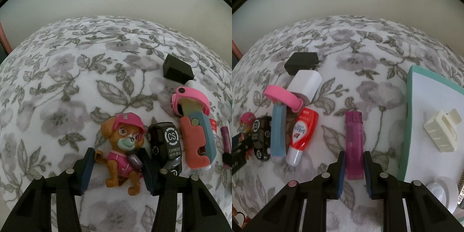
[INFO] the teal-rimmed white tray seen at (409, 114) observed depth: 11.3 cm.
[INFO] point (358, 162) observed depth: 10.7 cm.
[INFO] the white block seen at (305, 84) observed depth: 13.7 cm.
[INFO] the red-and-white tube seen at (302, 132) observed depth: 12.0 cm.
[INFO] point (387, 116) observed depth: 13.6 cm.
